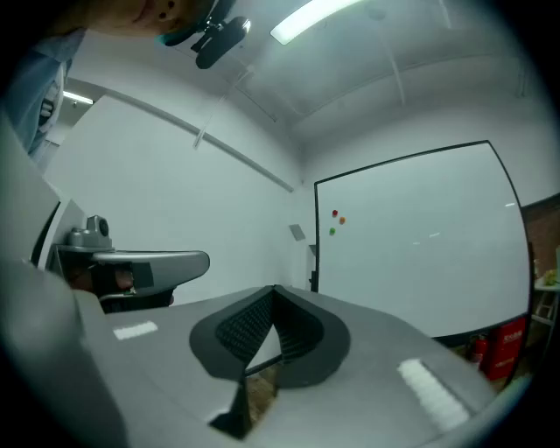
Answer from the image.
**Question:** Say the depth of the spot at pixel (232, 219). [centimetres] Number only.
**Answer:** 105.6

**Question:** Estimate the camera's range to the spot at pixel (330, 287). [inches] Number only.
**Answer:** 24.3

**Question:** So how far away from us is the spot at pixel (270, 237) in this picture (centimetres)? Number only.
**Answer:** 133.4

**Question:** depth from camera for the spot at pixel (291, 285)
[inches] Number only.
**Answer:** 55.8

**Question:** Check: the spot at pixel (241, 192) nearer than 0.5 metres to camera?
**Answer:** nope

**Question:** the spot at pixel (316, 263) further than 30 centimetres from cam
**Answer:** yep

